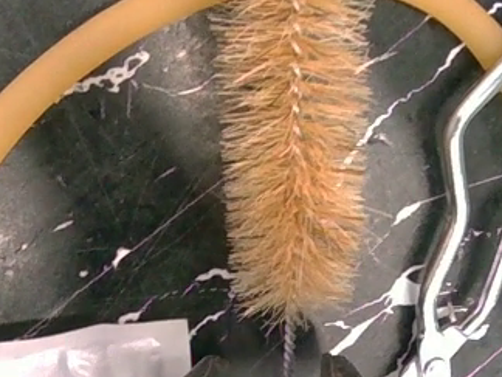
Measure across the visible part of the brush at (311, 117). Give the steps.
Actual size ≈ 2.9 cm
Endpoints: (222, 117), (364, 117)
Apparent size = 364 - 222 = 142 px
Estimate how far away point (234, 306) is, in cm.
14.8
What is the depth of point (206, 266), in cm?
14.3
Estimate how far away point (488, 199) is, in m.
0.156
